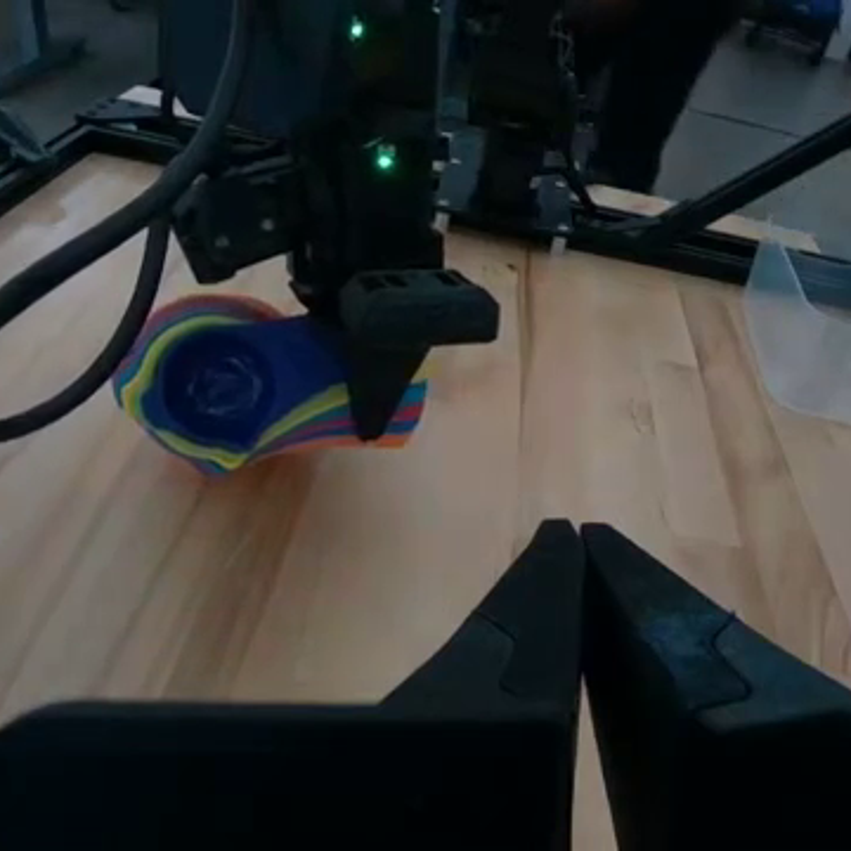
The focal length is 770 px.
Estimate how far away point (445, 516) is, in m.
0.413
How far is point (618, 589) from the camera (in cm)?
8.4
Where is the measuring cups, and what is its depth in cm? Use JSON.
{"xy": [270, 398], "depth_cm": 35.1}
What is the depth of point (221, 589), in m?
0.347
